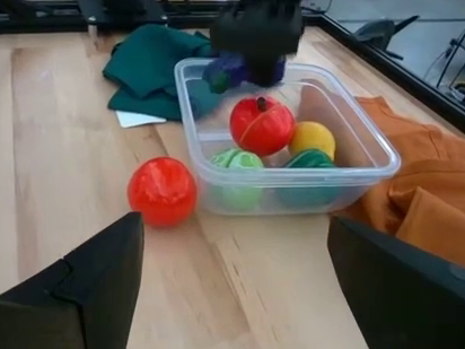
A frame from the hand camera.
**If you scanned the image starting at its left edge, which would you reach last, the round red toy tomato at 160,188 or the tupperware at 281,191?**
the tupperware

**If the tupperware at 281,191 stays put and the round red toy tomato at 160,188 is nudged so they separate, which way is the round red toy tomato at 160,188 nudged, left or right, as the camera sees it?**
left

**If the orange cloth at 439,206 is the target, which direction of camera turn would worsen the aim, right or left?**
left

